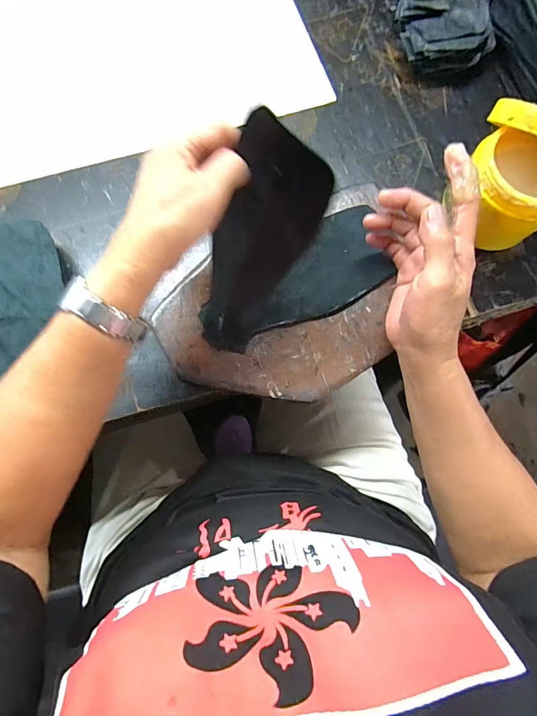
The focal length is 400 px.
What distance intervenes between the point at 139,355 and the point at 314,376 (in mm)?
169

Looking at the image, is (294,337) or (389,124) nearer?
(294,337)

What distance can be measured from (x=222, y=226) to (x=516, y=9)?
0.431 metres

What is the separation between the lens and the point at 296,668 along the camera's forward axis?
0.648 feet

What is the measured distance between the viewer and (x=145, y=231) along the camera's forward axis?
0.242 meters

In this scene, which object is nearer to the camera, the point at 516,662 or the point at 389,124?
the point at 516,662

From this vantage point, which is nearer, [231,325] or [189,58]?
[231,325]

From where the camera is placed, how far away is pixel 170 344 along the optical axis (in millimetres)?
369

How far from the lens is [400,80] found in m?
0.462

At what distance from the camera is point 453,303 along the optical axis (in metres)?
0.296

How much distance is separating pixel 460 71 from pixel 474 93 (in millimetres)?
32

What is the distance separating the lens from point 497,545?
325 millimetres

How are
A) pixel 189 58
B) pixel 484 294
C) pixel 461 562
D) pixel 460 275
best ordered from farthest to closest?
pixel 189 58, pixel 484 294, pixel 461 562, pixel 460 275

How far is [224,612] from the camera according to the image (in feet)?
0.725

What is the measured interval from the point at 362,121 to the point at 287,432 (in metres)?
0.371

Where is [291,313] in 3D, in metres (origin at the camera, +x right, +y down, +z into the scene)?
(0.022, -0.042, 0.373)

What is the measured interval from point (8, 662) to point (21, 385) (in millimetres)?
140

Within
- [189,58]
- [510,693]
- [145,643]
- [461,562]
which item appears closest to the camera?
[510,693]

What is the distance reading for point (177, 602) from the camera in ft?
0.743

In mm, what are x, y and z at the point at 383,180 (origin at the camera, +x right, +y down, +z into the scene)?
(127, -197, 438)

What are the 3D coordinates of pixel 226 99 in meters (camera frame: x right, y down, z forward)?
(-0.053, -0.328, 0.491)

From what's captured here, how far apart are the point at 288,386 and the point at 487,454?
6.64 inches

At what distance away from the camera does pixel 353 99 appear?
1.486 feet
